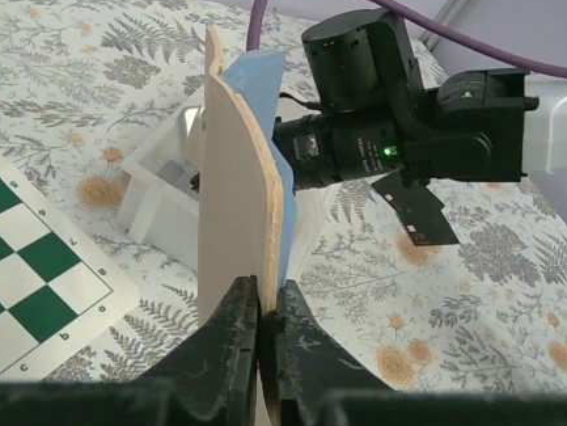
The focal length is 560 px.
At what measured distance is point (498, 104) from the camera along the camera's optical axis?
0.364 metres

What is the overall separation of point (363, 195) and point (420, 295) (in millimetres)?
145

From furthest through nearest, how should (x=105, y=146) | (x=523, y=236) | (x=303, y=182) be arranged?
(x=523, y=236), (x=105, y=146), (x=303, y=182)

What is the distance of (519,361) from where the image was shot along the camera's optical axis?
634 mm

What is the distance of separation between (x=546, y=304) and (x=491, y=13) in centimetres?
56.0

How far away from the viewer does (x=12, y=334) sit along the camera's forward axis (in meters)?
0.398

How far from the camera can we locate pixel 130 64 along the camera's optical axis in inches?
25.94

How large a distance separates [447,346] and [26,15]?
59.3 centimetres

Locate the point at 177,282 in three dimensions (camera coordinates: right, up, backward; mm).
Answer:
(-94, -61, -494)

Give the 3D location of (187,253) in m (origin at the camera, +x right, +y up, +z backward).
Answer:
(-0.085, -0.036, -0.495)

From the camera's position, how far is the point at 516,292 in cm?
71.6

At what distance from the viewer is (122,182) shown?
53.7 cm

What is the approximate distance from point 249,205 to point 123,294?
35.3 cm

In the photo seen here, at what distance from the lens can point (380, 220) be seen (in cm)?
68.3

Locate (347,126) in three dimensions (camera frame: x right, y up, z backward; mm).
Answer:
(47, 63, -415)

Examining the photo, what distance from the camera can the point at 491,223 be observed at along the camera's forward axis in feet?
2.614

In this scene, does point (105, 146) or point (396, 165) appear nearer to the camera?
point (396, 165)

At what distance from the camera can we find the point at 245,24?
0.844 metres

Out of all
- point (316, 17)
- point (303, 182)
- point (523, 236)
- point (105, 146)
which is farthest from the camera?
point (316, 17)

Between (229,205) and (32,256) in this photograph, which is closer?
(229,205)

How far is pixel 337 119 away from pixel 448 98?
8.0 cm

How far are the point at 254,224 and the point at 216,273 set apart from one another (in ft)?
0.146

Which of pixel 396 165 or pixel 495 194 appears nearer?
pixel 396 165
